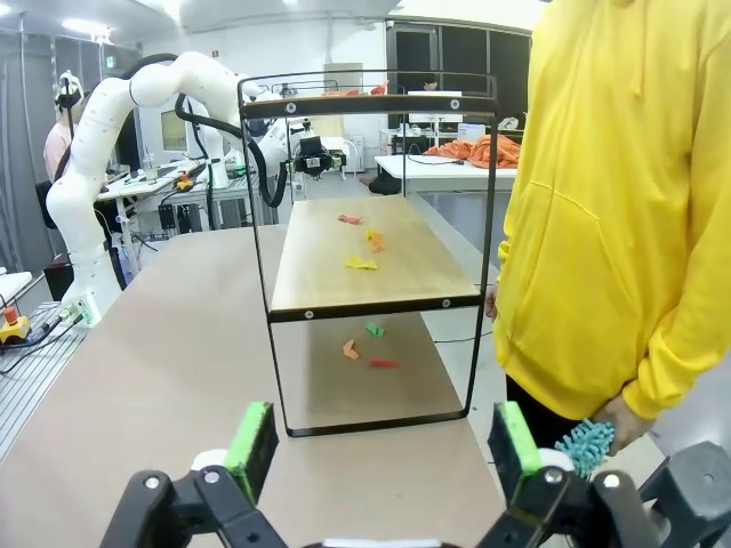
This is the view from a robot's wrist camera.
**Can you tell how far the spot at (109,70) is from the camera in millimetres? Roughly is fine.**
About 3334 mm

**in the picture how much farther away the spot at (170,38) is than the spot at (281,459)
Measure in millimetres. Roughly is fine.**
About 3136 mm

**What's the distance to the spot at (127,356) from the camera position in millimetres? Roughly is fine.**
About 649 mm

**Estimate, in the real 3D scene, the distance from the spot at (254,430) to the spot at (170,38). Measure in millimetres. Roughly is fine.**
About 4763 mm

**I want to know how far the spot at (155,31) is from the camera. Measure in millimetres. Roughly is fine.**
About 3416 mm

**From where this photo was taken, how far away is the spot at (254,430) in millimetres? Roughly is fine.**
About 120 mm

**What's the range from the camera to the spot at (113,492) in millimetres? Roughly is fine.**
About 375 mm

